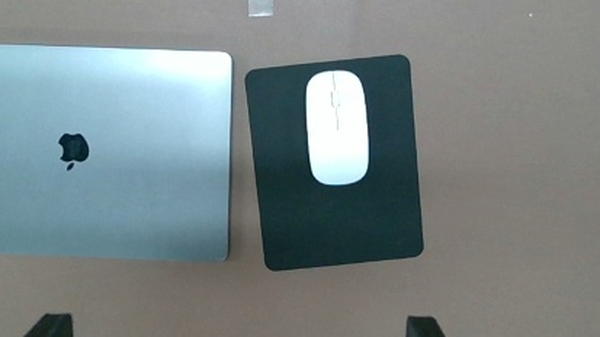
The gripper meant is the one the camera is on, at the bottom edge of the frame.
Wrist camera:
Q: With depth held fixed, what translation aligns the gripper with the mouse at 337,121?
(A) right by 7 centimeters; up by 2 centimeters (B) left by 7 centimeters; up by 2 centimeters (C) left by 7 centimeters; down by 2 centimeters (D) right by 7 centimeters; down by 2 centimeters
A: (A) right by 7 centimeters; up by 2 centimeters
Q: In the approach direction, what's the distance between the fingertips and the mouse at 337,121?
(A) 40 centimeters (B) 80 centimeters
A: (A) 40 centimeters
